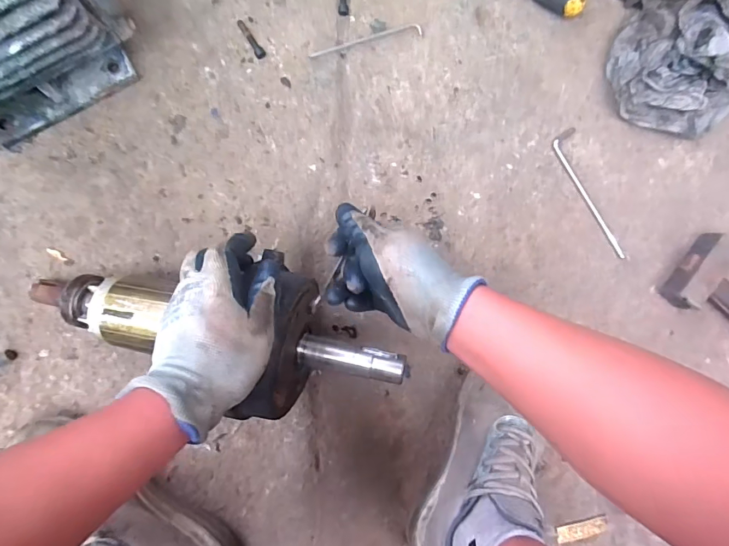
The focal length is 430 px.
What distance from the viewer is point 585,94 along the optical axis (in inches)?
22.26

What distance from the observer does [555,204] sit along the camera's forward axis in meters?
0.570

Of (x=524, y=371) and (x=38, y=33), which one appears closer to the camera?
(x=524, y=371)

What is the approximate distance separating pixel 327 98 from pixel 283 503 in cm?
52.1

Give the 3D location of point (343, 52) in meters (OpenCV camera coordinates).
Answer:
(-0.026, -0.270, 0.523)

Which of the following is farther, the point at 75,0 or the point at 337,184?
the point at 337,184

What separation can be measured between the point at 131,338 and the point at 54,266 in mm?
166

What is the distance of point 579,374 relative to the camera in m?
0.284

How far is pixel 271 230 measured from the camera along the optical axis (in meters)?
0.525

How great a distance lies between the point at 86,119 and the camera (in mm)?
507

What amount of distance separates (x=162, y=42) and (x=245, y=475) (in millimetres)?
548

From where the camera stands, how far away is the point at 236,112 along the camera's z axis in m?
0.518

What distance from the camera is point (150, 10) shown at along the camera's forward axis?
507mm

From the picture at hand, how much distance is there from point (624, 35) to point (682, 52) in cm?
7.4

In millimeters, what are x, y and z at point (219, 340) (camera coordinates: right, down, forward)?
(-110, 51, 326)

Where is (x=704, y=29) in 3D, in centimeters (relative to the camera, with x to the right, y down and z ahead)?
(41.3, -29.6, 51.9)

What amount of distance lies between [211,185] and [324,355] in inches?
10.14

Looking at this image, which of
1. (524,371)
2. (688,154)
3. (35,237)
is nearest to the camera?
(524,371)

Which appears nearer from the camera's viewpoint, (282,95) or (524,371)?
(524,371)

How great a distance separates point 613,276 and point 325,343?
1.373ft

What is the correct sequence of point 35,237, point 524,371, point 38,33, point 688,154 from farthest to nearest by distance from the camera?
point 688,154, point 35,237, point 38,33, point 524,371

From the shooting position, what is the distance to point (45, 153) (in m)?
0.504

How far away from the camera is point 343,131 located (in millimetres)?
531
